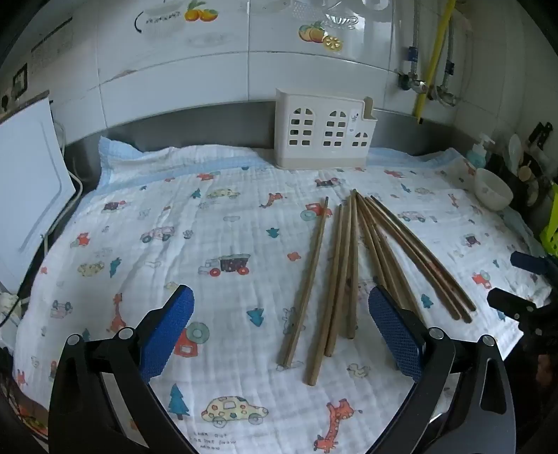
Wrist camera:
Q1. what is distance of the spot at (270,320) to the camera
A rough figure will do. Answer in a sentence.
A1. That's 0.18m.

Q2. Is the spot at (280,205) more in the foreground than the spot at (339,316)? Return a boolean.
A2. false

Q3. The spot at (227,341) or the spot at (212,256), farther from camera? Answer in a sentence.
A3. That would be the spot at (212,256).

